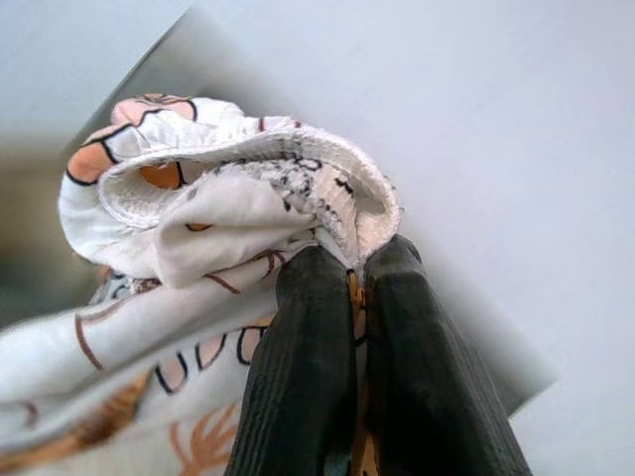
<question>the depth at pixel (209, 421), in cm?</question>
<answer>Approximately 8.9 centimetres.</answer>
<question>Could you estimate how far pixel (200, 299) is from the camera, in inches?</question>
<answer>Approximately 3.4 inches.</answer>
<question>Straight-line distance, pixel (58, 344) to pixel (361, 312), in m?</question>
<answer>Approximately 0.066 metres.</answer>
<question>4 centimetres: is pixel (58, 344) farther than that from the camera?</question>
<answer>Yes.</answer>
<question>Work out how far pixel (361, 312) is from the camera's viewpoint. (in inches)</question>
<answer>Approximately 3.1 inches.</answer>
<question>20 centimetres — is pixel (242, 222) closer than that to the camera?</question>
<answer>Yes.</answer>
